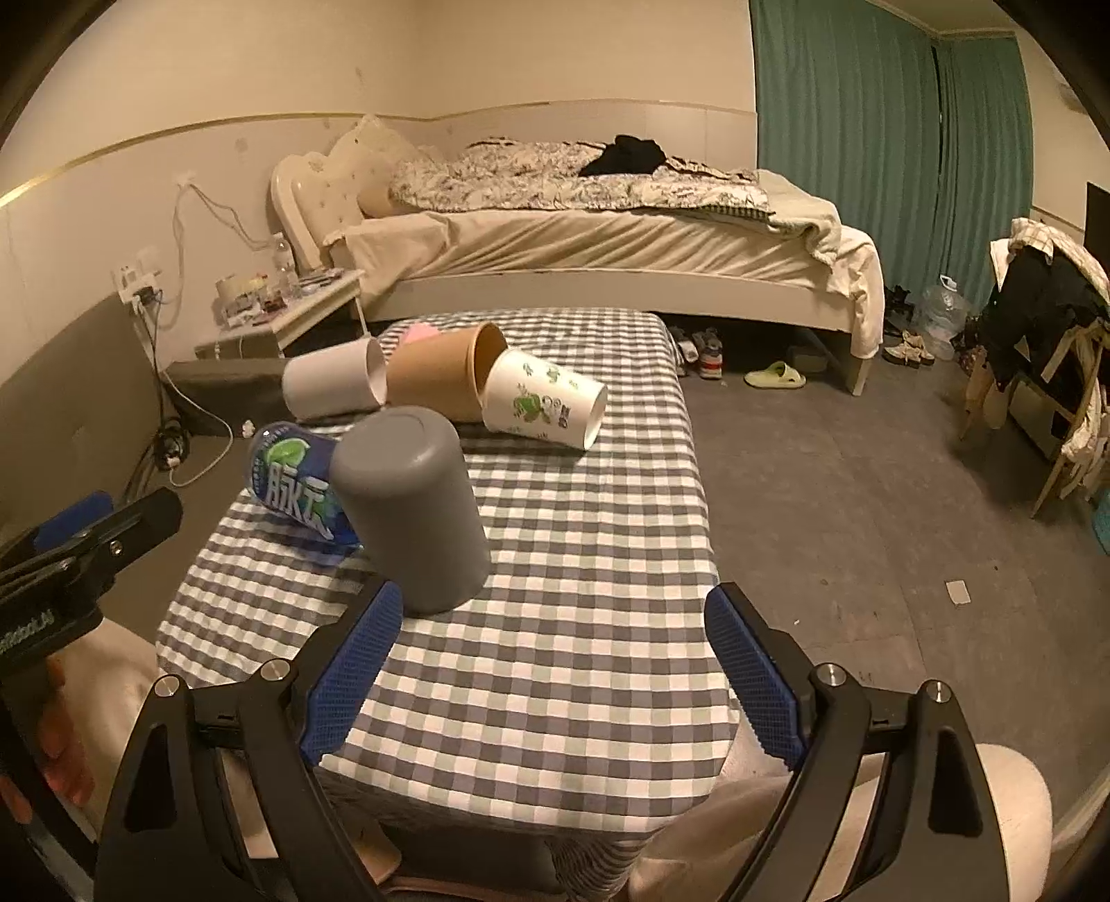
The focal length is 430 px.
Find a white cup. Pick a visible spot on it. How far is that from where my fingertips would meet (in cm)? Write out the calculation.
Where the fingertips would meet: pixel (558, 583), depth: about 12.9 cm
White cup: pixel (538, 399), depth: about 31.0 cm
Ahead = object depth - fingertip depth = 31.0 - 12.9 = 18.1 cm
Right of the fingertips: about -1.4 cm
Down from the fingertips: about -8.5 cm
Distance = sqrt(ahead^2 + right^2 + down^2) = sqrt(18.1^2 + (-1.4)^2 + (-8.5)^2) = 20.0 cm
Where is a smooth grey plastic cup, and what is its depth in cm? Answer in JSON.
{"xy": [402, 490], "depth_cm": 18.0}
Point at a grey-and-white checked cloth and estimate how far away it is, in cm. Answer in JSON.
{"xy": [564, 705], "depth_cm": 18.8}
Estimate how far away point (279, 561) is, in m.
0.261
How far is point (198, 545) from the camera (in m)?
0.531
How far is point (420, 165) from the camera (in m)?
1.381
